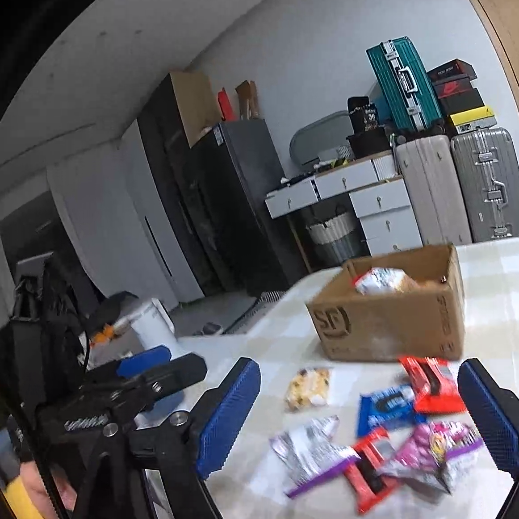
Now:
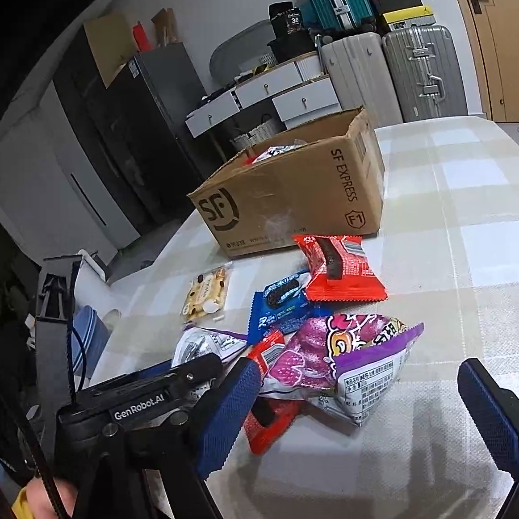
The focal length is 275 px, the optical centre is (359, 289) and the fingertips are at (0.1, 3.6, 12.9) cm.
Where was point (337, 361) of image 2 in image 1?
[439, 453]
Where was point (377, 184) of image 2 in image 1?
[462, 316]
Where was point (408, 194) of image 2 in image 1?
[483, 321]
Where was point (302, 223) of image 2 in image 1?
[403, 345]
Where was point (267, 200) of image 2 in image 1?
[377, 324]
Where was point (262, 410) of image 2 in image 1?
[377, 483]
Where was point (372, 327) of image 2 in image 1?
[460, 432]
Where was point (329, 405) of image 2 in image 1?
[431, 480]
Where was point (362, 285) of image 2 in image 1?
[452, 401]
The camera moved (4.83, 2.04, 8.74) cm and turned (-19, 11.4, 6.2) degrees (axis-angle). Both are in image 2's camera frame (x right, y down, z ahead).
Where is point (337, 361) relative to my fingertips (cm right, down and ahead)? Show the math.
In image 1: (439, 453)
Lens distortion: too large to triangulate
Depth by eye ≈ 13.9 cm
Right of the camera ≈ -1.2 cm
Down from the camera ≈ 3.8 cm
Offset = (right, down, depth) − fingertips = (-1.2, 3.8, 13.9) − (0.1, 3.6, 12.9) = (-1.3, 0.2, 1.0) cm
Between the fingers? maybe
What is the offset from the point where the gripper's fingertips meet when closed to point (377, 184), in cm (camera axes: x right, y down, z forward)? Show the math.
In image 1: (462, 316)
Lens distortion: too large to triangulate
Depth by eye ≈ 29.3 cm
Right of the camera ≈ 2.0 cm
Down from the camera ≈ -11.8 cm
Offset = (right, down, depth) − fingertips = (2.0, -11.8, 29.3) − (0.1, 3.6, 12.9) = (1.9, -15.4, 16.4) cm
Between the fingers? no
